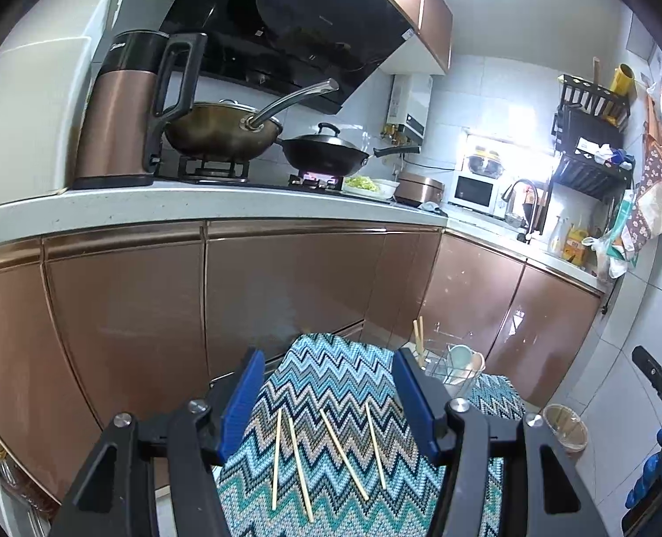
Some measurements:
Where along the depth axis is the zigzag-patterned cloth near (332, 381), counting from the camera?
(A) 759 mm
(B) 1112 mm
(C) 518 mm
(C) 518 mm
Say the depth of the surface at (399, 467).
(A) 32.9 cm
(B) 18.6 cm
(A) 32.9 cm
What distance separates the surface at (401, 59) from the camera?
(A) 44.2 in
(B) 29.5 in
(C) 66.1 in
(A) 44.2 in
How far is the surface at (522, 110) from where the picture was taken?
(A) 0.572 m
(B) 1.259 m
(B) 1.259 m
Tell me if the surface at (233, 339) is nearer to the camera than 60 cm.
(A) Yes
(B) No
(A) Yes
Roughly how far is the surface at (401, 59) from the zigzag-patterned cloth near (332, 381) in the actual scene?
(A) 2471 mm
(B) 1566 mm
(B) 1566 mm
